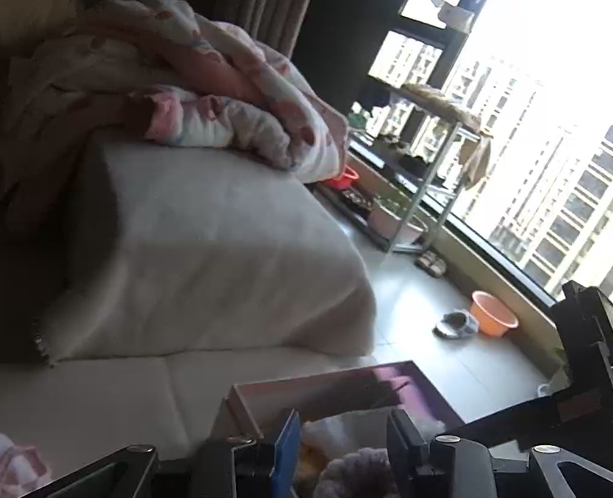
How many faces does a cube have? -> A cube has six faces.
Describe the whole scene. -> A room is seen at a tilt, with a rumpled patterned blanket piled on pale, fabric-covered furniture and an open box in front of it. Beyond is a tiled floor with a metal rack, footwear and basins beside large windows. Tall apartment buildings stand outside in bright daylight.
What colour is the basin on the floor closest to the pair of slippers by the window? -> Orange
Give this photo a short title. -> Open box in a bright, high-rise room
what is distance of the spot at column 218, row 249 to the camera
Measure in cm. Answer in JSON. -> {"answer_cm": 35.4}
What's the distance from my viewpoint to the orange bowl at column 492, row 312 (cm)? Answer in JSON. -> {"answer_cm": 193.7}
